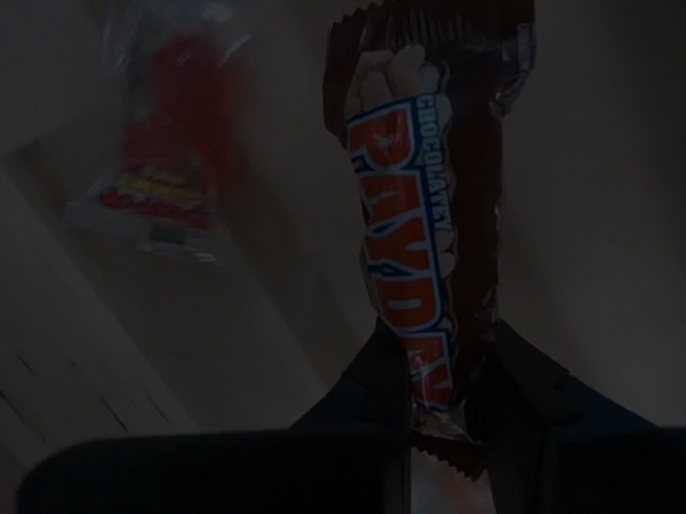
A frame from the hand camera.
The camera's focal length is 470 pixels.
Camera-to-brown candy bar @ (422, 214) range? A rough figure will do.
70 mm.
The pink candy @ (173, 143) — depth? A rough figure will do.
128 mm.
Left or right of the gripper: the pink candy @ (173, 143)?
Left.
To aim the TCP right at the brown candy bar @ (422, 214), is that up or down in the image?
Up.
